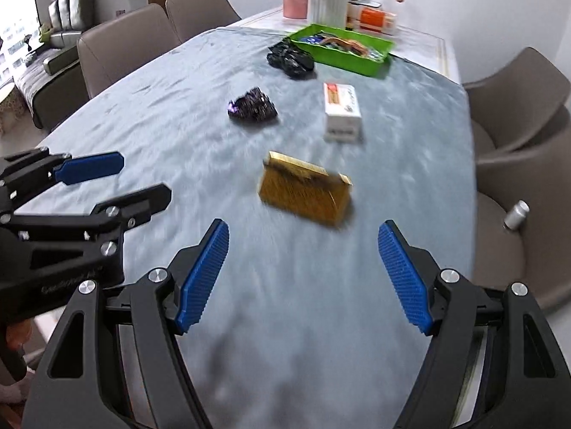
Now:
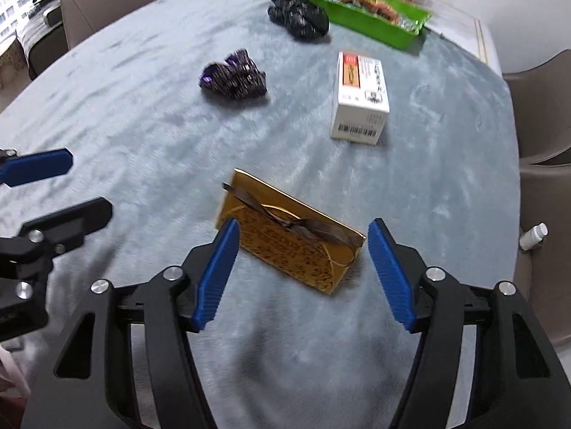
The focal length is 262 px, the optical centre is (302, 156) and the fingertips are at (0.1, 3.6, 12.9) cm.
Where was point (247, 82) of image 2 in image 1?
[264, 108]
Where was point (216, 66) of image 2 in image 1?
[243, 98]
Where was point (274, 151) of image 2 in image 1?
[288, 150]
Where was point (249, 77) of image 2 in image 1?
[265, 105]
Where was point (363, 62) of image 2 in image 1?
[340, 88]
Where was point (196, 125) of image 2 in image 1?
[231, 139]
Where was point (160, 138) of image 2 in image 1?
[205, 149]
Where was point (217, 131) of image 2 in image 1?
[247, 142]
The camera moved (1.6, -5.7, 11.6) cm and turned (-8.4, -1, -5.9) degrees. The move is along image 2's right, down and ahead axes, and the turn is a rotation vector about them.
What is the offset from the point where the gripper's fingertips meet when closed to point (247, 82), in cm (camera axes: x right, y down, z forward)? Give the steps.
In image 1: (264, 108)
Lens distortion: small
Without the rotation = (264, 108) rotated by (8.4, 1, 5.9) degrees = (275, 63)
Shift in x = 275 − 247 = 28 px
Pixels from centre = 275 − 302 = -27 px
Depth = (focal length × move right − pixels from centre × move ahead) / shift = (262 × 1.6 − (-27) × 11.6) / 28 = (419.2 − (-313.2)) / 28 = 732.4 / 28 = 26.2 cm
Right of the camera ≈ -5.7 cm
Down from the camera ≈ -7.8 cm
From the fingertips = (right, down, depth) − fingertips = (-5.7, -7.8, 26.2) − (0.1, 3.6, 12.9) = (-5.8, -11.4, 13.3) cm
Between the fingers? no
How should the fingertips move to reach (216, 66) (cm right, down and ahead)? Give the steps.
In image 1: (243, 98)
Lens distortion: too large to triangulate
Depth ≈ 25.8 cm
Right of the camera ≈ -9.3 cm
Down from the camera ≈ -9.7 cm
From the fingertips = (right, down, depth) − fingertips = (-9.3, -9.7, 25.8) − (0.1, 3.6, 12.9) = (-9.4, -13.3, 12.9) cm
Between the fingers? no
